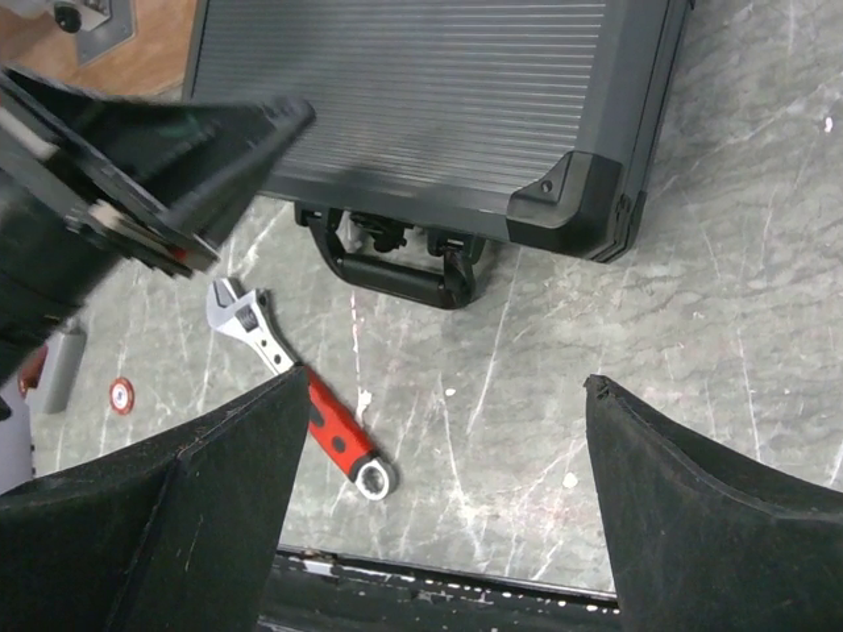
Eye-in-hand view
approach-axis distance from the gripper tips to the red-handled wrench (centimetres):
24.6
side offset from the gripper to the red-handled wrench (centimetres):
left: 19.6
